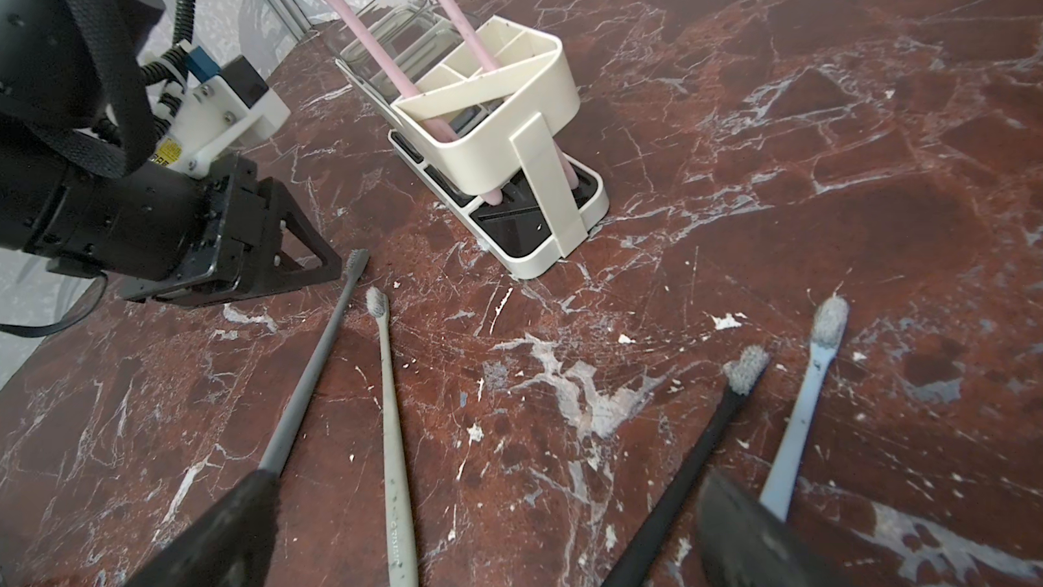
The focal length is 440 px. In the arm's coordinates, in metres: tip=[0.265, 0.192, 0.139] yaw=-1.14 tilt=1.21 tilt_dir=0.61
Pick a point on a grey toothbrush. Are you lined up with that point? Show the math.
Grey toothbrush: pixel (312, 366)
Where the gripper would land if lowered vertically: (609, 562)
Gap right in the image ~ -0.188 m
Gap up in the image ~ 0.113 m
Image right, in the arm's axes = (cos(yaw), sin(yaw)) = (cos(-1.14), sin(-1.14)) = (0.418, -0.909)
Image up, in the arm's axes = (-sin(yaw), cos(yaw)) = (0.909, 0.418)
Move = gap right * image right + gap up * image up = -0.188 * (0.418, -0.909) + 0.113 * (0.909, 0.418) = (0.024, 0.218) m
Target = tip + move = (0.265, 0.192) + (0.024, 0.218) = (0.289, 0.410) m
Length of the move = sqrt(0.024**2 + 0.218**2) = 0.219 m
Lined up (within 0.02 m)? 0.219 >= 0.02, so no
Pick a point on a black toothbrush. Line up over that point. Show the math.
Black toothbrush: pixel (669, 493)
Where the gripper would land if lowered vertically: (609, 562)
Gap right in the image ~ 0.030 m
Gap up in the image ~ 0.022 m
Image right, in the arm's axes = (cos(yaw), sin(yaw)) = (cos(-1.14), sin(-1.14)) = (0.418, -0.909)
Image up, in the arm's axes = (-sin(yaw), cos(yaw)) = (0.909, 0.418)
Move = gap right * image right + gap up * image up = 0.030 * (0.418, -0.909) + 0.022 * (0.909, 0.418) = (0.033, -0.018) m
Target = tip + move = (0.265, 0.192) + (0.033, -0.018) = (0.298, 0.174) m
Length of the move = sqrt(0.033**2 + (-0.018)**2) = 0.038 m
Lined up to begin with (within 0.02 m)? 0.038 >= 0.02, so no
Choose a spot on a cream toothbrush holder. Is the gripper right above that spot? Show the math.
Cream toothbrush holder: pixel (522, 116)
Where the gripper would land if lowered vertically: (609, 562)
Gap right in the image ~ 0.007 m (as if seen from straight overhead; perspective puts the point's pixel left of the landing spot)
Gap up in the image ~ 0.156 m
Image right, in the arm's axes = (cos(yaw), sin(yaw)) = (cos(-1.14), sin(-1.14)) = (0.418, -0.909)
Image up, in the arm's axes = (-sin(yaw), cos(yaw)) = (0.909, 0.418)
Move = gap right * image right + gap up * image up = 0.007 * (0.418, -0.909) + 0.156 * (0.909, 0.418) = (0.145, 0.059) m
Target = tip + move = (0.265, 0.192) + (0.145, 0.059) = (0.410, 0.251) m
Length of the move = sqrt(0.145**2 + 0.059**2) = 0.157 m
Lined up (within 0.02 m)? 0.157 >= 0.02, so no
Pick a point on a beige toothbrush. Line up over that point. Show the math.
Beige toothbrush: pixel (391, 435)
Where the gripper would land if lowered vertically: (609, 562)
Gap right in the image ~ -0.114 m
Gap up in the image ~ 0.060 m
Image right, in the arm's axes = (cos(yaw), sin(yaw)) = (cos(-1.14), sin(-1.14)) = (0.418, -0.909)
Image up, in the arm's axes = (-sin(yaw), cos(yaw)) = (0.909, 0.418)
Move = gap right * image right + gap up * image up = -0.114 * (0.418, -0.909) + 0.060 * (0.909, 0.418) = (0.007, 0.129) m
Target = tip + move = (0.265, 0.192) + (0.007, 0.129) = (0.272, 0.321) m
Length of the move = sqrt(0.007**2 + 0.129**2) = 0.129 m
Lined up to begin with (within 0.02 m)? 0.129 >= 0.02, so no
